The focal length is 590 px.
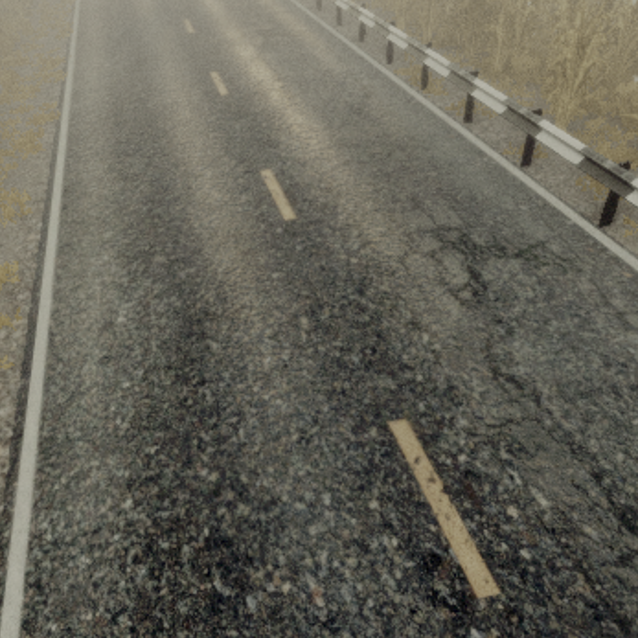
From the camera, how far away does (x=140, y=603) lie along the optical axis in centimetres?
431

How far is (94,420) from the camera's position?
19.2 ft

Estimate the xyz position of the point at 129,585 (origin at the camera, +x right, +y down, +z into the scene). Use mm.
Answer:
(-1533, 2164, 4432)

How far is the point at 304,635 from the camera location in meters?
4.12

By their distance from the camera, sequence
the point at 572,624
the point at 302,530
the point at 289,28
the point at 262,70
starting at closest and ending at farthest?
the point at 572,624, the point at 302,530, the point at 262,70, the point at 289,28

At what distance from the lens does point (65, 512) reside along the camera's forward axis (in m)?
5.00

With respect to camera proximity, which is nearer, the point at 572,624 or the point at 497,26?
the point at 572,624

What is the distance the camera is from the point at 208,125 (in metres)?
11.9

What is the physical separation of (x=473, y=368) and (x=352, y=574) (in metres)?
2.62

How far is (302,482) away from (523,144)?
302 inches

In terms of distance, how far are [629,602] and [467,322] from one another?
3187 mm

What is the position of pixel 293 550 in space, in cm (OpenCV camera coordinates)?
(-22, 188, 465)

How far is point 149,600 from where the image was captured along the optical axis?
4.34 metres

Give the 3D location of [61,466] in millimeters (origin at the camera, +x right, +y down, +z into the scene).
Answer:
(-2551, 1462, 5415)

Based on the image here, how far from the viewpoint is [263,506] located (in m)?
4.97

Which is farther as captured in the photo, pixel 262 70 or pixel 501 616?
pixel 262 70

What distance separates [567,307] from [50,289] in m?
6.52

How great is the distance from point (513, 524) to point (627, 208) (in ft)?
19.6

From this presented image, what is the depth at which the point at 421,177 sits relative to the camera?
970 centimetres

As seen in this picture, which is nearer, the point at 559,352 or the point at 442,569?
the point at 442,569

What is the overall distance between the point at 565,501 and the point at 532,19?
11205 mm

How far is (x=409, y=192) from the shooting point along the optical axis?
30.6 feet

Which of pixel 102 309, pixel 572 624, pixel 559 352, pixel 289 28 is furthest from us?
pixel 289 28
